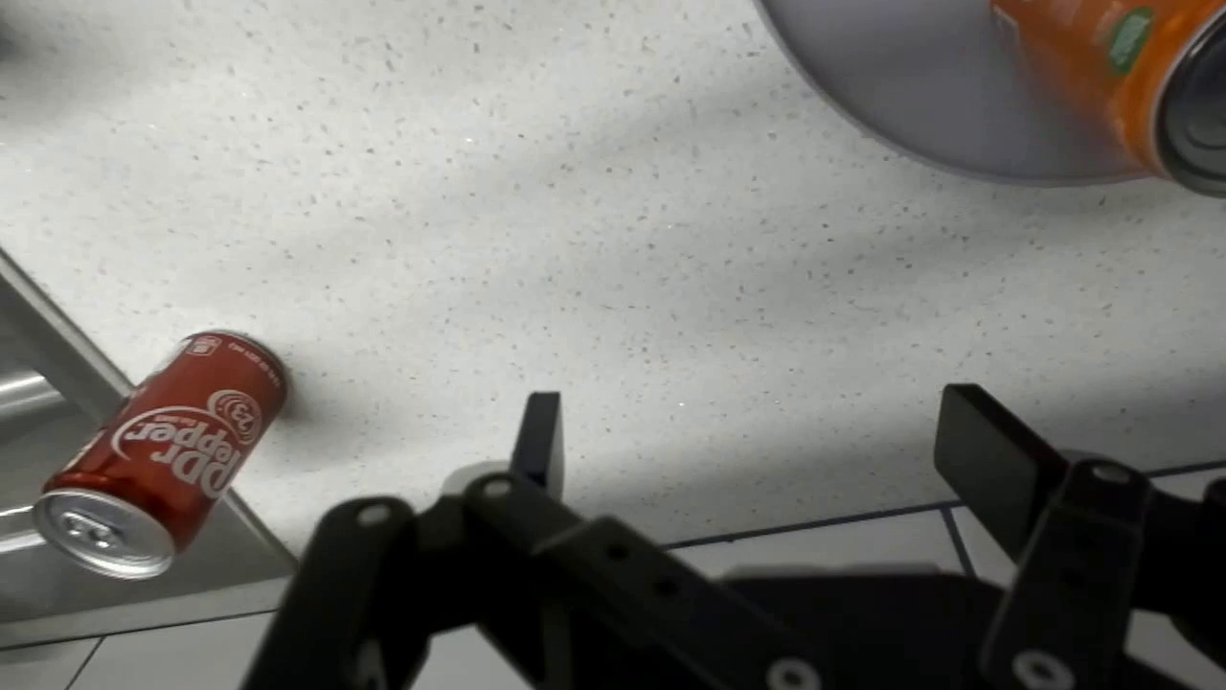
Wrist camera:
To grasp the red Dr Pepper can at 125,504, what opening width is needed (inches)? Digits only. 2.1
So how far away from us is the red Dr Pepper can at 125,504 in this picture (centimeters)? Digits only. 26.9
